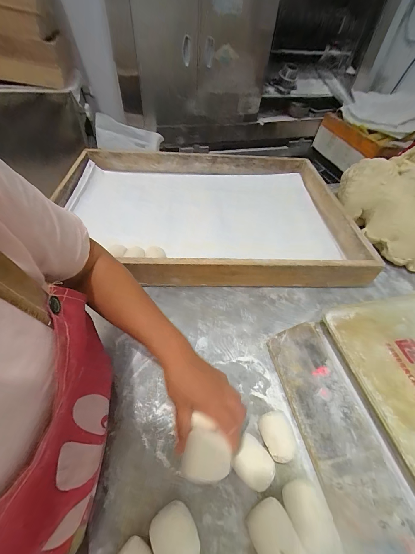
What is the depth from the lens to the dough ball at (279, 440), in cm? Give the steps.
Edges: (267, 412), (289, 461)
Physical span across the view ≈ 8.0 cm
Span in the image = sqrt((289 - 267)^2 + (461 - 412)^2) = 54 px
Focal length ≈ 240 px
Distance = focal length * physical span / span in the image = 240 * 8.0 / 54 = 35.6 cm
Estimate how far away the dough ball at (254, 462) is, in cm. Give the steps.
Edges: (247, 432), (261, 492)
Physical span across the view ≈ 8.6 cm
Span in the image = sqrt((261 - 247)^2 + (492 - 432)^2) = 62 px
Distance = focal length * physical span / span in the image = 240 * 8.6 / 62 = 33.3 cm
